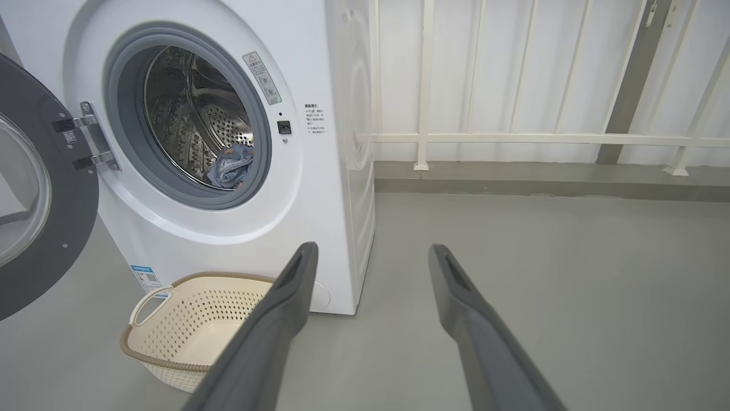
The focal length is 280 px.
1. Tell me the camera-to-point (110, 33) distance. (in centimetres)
41.8
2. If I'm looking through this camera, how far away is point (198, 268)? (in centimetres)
63.1
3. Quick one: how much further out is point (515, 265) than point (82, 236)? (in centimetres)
29.1
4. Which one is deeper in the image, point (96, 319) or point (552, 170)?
point (552, 170)
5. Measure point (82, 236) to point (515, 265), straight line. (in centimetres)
100.5
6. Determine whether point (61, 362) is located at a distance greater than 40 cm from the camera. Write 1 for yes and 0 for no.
1
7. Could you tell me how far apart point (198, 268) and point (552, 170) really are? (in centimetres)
144.0
